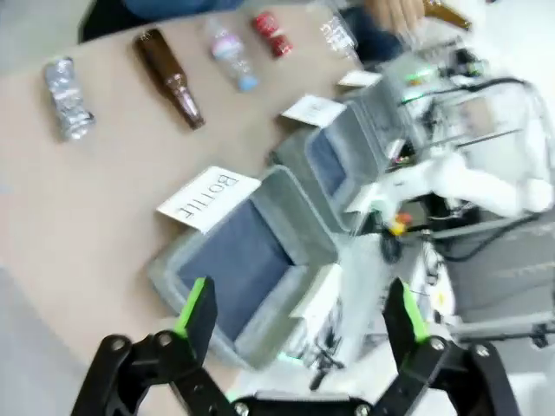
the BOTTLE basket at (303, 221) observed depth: 574 mm.
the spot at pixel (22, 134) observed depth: 293 mm.
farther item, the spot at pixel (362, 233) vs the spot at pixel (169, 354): The spot at pixel (362, 233).
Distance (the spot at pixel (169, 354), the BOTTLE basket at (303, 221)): 492 mm.
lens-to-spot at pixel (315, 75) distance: 839 mm.
